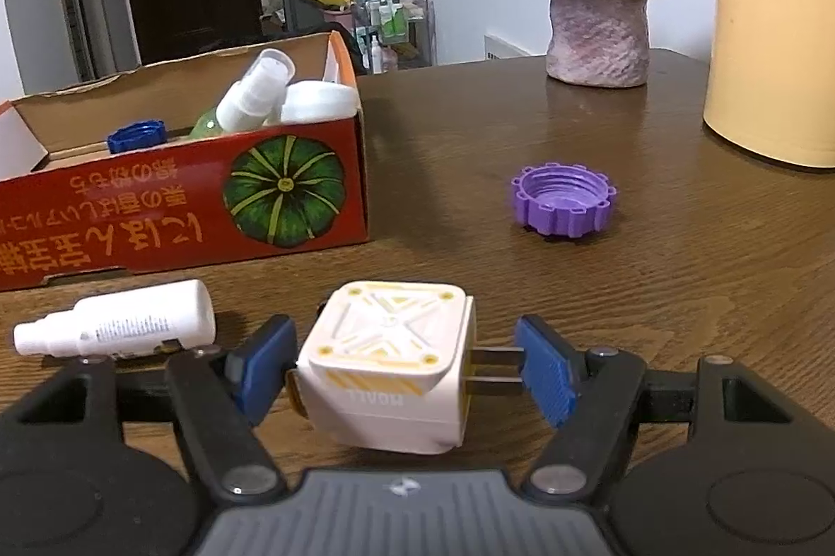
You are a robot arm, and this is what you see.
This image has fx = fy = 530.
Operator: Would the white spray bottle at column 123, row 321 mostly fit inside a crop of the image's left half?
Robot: Yes
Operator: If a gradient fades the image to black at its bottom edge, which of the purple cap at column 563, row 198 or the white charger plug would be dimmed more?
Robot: The white charger plug
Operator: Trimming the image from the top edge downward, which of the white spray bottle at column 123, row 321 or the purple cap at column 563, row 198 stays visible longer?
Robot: The white spray bottle
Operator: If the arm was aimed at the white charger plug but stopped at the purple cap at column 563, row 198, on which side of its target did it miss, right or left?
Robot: Right
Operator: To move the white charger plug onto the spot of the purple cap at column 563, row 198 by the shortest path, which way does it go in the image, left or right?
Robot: Right
